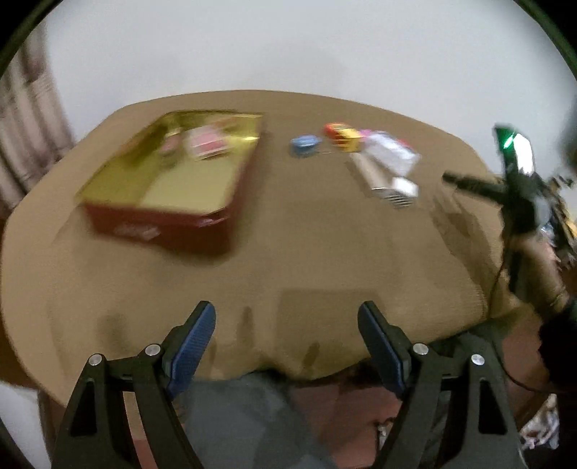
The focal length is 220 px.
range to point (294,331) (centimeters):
16.0
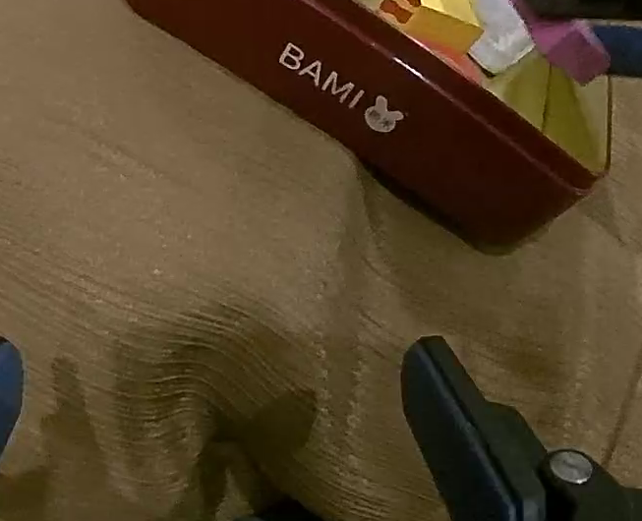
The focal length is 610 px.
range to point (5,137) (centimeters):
17.0
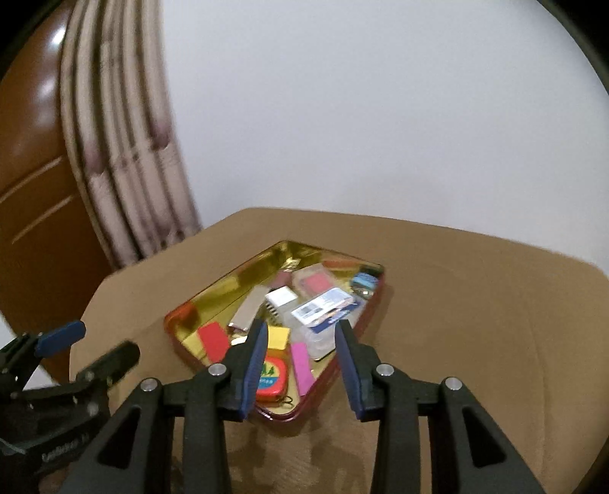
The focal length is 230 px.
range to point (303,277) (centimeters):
38.4
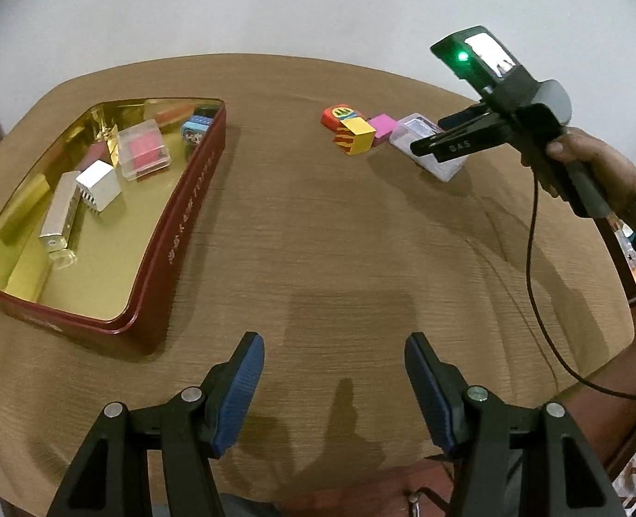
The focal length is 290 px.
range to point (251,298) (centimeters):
19.8
